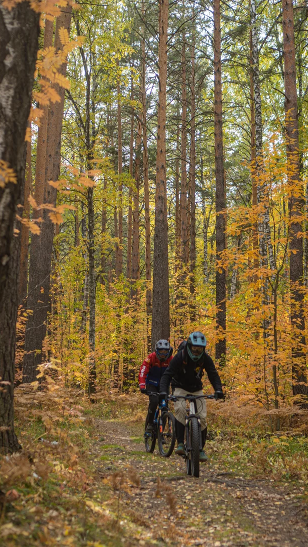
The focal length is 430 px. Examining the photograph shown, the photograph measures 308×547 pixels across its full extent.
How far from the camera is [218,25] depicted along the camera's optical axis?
13.9m

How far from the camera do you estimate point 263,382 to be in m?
10.5

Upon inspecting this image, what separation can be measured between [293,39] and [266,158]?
4124 millimetres

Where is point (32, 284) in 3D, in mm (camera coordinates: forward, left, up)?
(11059, 3121, -285)

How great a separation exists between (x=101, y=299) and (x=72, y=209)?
15968 mm

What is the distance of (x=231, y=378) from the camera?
41.5ft

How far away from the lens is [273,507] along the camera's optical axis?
17.1ft

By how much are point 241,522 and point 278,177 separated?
714 cm

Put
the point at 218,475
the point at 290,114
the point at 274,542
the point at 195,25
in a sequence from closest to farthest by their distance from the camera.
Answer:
1. the point at 274,542
2. the point at 218,475
3. the point at 290,114
4. the point at 195,25

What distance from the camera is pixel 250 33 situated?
1852cm

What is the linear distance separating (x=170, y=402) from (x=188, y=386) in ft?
21.1

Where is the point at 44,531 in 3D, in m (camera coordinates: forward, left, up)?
(2.97, 0.75, -1.75)

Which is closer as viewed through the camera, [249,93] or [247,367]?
[247,367]

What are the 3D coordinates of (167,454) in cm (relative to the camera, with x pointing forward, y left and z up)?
(767, -23, -320)

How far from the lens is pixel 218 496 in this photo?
5453mm

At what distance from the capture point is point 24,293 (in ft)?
47.7

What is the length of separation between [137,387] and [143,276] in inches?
605

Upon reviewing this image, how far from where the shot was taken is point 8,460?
429cm

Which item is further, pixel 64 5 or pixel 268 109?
pixel 268 109

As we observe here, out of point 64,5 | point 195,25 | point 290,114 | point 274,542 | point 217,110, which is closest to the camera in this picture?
point 64,5

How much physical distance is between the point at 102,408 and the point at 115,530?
11.4 meters

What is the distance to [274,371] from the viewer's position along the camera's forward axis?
9.55 metres

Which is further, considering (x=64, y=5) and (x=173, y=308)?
(x=173, y=308)
